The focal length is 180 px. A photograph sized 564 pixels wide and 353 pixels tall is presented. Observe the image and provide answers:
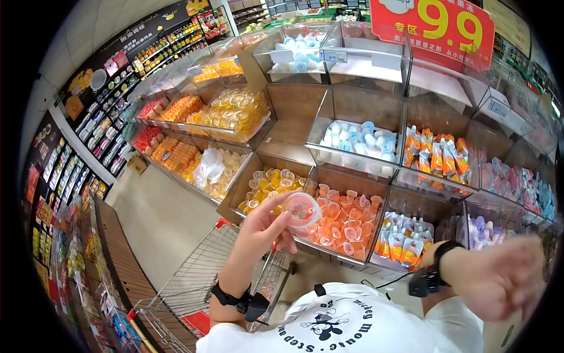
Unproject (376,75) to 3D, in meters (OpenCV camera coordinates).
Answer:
(0.275, -0.326, 0.502)

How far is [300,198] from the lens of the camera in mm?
237

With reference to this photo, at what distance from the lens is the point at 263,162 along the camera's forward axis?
912 mm

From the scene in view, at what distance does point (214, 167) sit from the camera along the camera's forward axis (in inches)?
33.91

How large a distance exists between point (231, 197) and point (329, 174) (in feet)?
1.511

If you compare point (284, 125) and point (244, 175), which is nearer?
point (244, 175)

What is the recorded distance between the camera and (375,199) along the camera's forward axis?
27.57 inches

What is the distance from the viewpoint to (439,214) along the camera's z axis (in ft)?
2.010

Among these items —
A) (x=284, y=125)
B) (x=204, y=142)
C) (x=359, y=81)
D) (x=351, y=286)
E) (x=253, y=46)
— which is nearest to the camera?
(x=351, y=286)

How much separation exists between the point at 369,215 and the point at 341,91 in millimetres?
566

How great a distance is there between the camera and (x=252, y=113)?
79.4 cm

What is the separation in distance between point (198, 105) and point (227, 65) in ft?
1.414

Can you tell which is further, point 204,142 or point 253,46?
point 204,142

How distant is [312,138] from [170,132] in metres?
1.425

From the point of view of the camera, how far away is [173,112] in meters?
1.015

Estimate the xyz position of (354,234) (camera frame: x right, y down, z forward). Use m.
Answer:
(0.225, 0.234, 0.620)

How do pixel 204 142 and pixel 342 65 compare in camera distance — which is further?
pixel 204 142

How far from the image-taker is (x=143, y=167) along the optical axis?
2.352m

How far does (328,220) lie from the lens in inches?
27.54

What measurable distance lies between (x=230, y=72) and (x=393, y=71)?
74.6 cm

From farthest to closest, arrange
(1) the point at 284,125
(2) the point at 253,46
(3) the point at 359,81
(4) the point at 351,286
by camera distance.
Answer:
(1) the point at 284,125 > (3) the point at 359,81 > (2) the point at 253,46 > (4) the point at 351,286

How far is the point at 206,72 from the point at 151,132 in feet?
3.437

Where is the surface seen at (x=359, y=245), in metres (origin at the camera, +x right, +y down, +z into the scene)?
(0.244, 0.278, 0.608)
